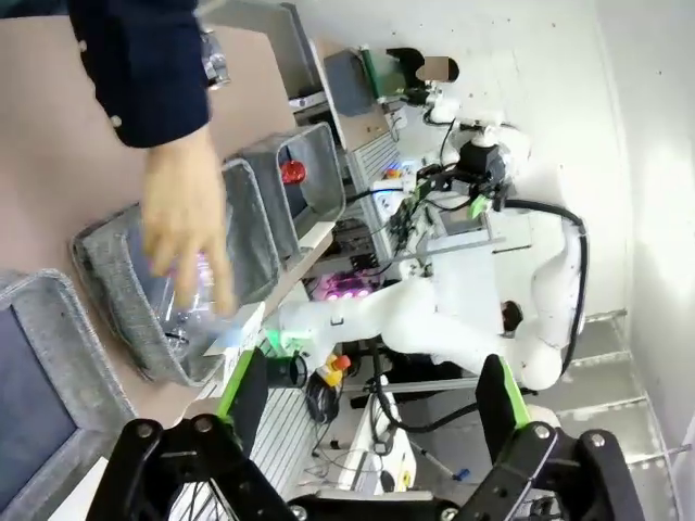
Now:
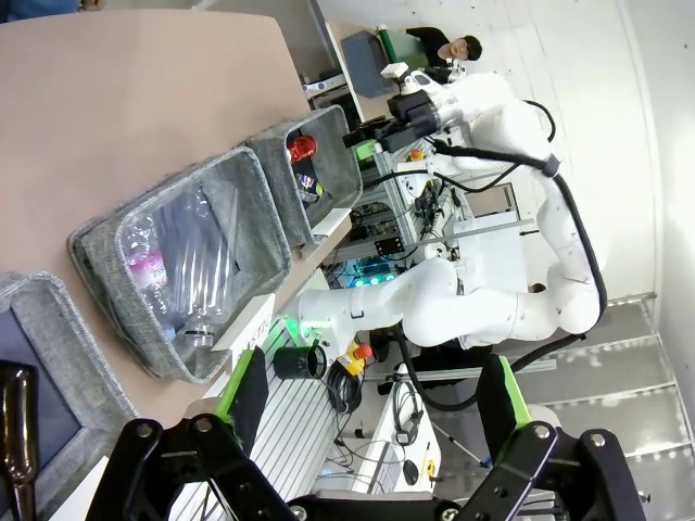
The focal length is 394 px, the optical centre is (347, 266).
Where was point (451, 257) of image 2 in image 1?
[424, 274]
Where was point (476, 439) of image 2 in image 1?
[447, 452]
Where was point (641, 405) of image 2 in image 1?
[612, 419]
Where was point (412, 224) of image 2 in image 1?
[387, 240]
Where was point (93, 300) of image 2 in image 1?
[91, 301]
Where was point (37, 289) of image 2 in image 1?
[41, 287]
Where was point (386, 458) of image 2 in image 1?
[364, 467]
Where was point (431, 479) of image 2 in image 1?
[407, 488]
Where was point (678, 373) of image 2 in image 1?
[649, 388]
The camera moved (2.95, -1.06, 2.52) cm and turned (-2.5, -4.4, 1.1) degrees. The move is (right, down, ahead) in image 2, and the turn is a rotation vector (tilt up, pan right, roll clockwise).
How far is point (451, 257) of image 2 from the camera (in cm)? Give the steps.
Match in image 1: (424, 274)
Lens distortion: small
Without the rotation = (424, 274) rotated by (2.5, 4.4, -1.1) degrees = (456, 255)
Parallax in x = 456 − 451 = 5 px, too small to triangulate
Estimated depth ≈ 214.5 cm
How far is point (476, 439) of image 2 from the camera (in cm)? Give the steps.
Match in image 1: (447, 452)
Lens distortion: too large to triangulate
Estimated depth ≈ 266.0 cm
